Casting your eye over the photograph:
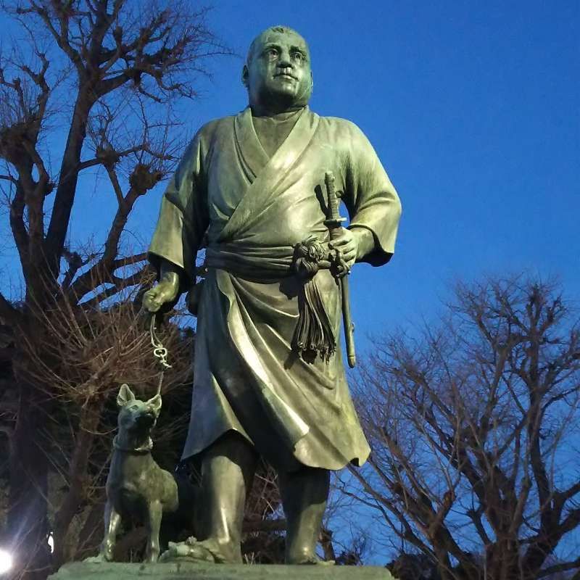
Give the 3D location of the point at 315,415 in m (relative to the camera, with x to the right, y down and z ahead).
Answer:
(0.11, 0.54, 3.96)

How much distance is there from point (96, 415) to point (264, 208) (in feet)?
29.5

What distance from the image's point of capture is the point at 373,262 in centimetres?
453

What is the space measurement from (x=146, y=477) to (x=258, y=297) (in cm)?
93

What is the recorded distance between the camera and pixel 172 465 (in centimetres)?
1395

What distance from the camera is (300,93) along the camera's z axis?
15.1 ft

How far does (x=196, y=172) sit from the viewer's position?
456 cm

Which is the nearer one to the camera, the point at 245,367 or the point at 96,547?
the point at 245,367

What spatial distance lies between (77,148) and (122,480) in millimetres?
13321

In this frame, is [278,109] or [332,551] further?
[332,551]

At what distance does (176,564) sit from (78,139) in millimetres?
13903

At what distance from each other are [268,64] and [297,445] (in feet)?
6.22

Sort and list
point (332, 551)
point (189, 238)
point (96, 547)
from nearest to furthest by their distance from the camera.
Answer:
point (189, 238) < point (96, 547) < point (332, 551)

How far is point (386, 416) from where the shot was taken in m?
16.6

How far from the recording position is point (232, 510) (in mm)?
3879

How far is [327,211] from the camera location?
436 cm

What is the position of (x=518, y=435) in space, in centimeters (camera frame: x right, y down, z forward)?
(399, 254, 1606)

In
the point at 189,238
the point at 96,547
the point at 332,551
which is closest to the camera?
the point at 189,238

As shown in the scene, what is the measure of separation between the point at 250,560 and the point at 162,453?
9.24 feet

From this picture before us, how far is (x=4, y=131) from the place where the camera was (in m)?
15.2

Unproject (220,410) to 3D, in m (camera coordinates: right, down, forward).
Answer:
(-0.30, 0.52, 3.96)

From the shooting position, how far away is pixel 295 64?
4562 mm

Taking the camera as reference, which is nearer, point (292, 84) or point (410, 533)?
point (292, 84)
